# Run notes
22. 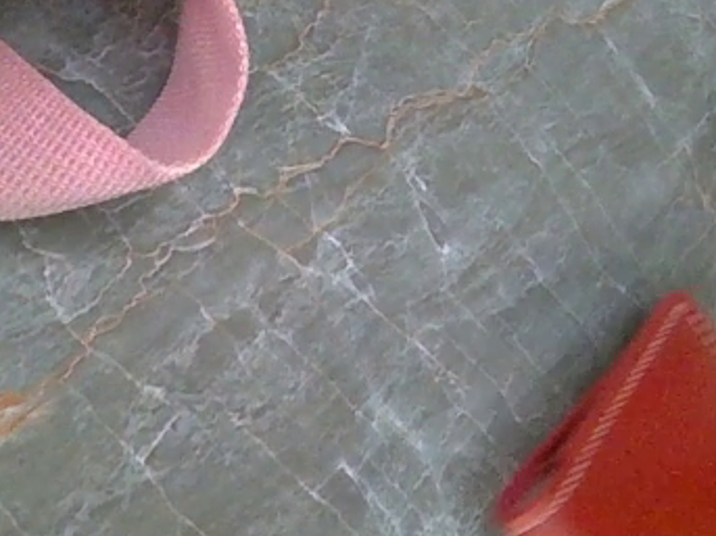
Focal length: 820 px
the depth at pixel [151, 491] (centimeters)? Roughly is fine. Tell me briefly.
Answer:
Around 12 cm.
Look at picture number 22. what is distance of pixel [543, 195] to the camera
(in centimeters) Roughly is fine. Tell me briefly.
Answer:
Around 18 cm.
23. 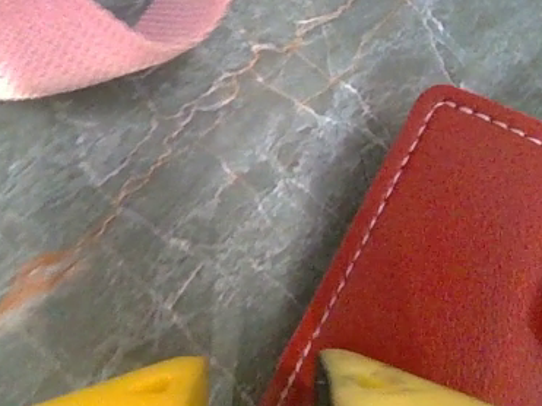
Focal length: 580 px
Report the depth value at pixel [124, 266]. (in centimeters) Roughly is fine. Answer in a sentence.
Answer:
Its depth is about 10 cm.
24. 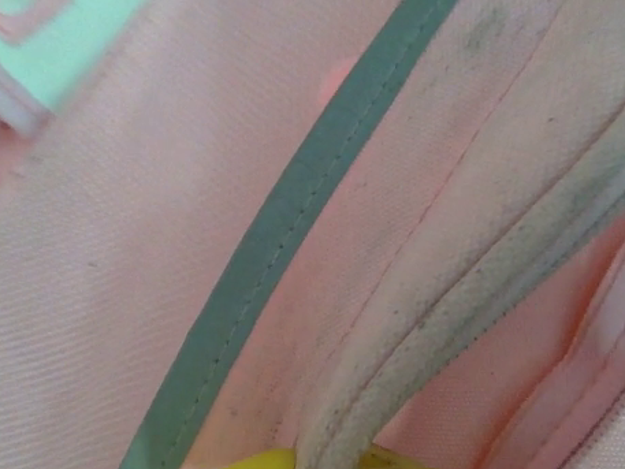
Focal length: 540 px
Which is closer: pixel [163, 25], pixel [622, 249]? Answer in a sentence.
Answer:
Pixel [622, 249] is closer.
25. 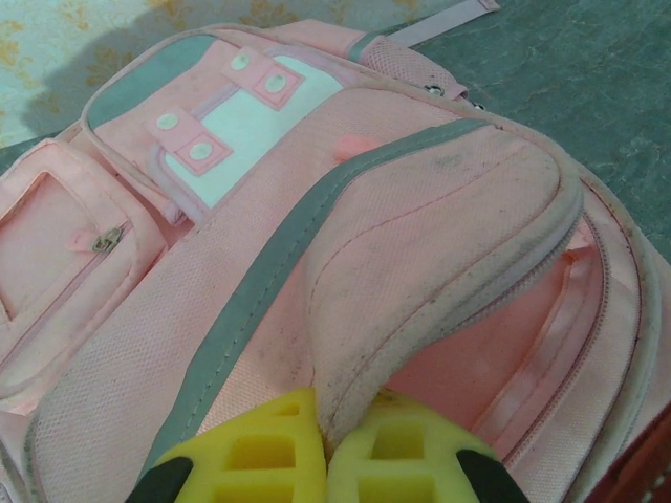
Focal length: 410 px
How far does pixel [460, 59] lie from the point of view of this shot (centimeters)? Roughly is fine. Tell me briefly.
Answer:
Around 38 cm.
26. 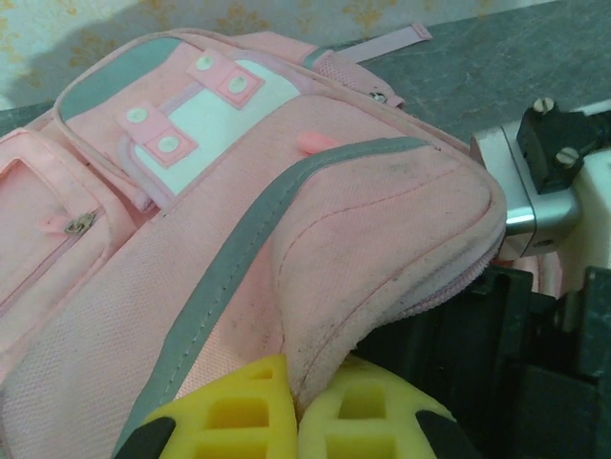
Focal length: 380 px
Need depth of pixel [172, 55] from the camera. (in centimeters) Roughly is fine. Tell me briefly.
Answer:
About 28 cm.
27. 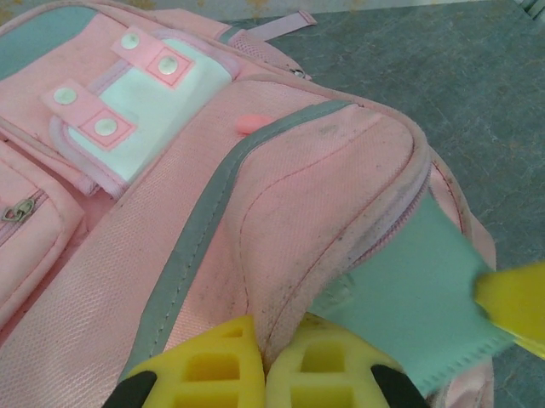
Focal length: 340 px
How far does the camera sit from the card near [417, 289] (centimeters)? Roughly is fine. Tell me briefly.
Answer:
11 cm from the camera.
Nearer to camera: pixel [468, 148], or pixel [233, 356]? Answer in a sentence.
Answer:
Pixel [233, 356] is closer to the camera.
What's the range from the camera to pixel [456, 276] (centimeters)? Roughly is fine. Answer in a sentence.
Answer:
It's roughly 11 cm from the lens.
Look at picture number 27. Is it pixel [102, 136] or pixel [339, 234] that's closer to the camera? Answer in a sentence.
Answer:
Pixel [339, 234] is the nearer one.
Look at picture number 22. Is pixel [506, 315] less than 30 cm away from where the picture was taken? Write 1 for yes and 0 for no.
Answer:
1
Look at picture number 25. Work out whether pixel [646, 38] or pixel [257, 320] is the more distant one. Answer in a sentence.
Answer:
Pixel [646, 38], it's more distant.
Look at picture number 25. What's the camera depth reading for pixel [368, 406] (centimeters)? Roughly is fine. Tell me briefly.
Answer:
Roughly 8 cm from the viewpoint.
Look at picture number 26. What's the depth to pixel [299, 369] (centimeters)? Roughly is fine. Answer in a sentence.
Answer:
The depth is 7 cm.
